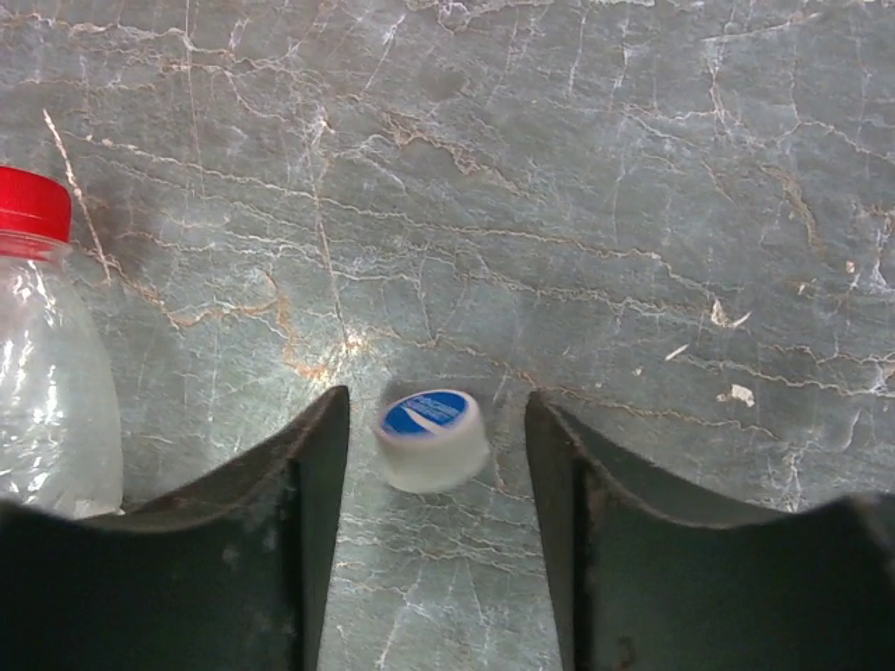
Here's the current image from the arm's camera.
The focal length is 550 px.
Prompt: Seen in this image, does the gripper lie left or right of the bottle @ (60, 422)?
Response: Right

Prompt: If the bottle stays put, which way does the white-blue label go to reach it, right or left?
Response: Left

